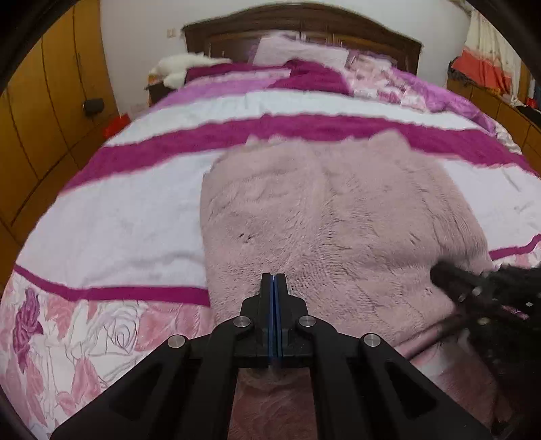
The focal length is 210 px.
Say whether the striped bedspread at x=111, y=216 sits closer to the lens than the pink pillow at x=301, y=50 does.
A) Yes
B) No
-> A
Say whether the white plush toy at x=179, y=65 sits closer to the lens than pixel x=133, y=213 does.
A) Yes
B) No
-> B
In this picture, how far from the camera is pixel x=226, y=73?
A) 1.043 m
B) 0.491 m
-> A
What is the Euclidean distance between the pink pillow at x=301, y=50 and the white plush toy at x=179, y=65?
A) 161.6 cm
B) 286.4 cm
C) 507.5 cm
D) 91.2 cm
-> D
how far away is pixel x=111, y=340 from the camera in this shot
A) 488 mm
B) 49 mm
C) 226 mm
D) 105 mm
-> D
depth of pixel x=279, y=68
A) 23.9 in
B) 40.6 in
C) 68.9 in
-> B
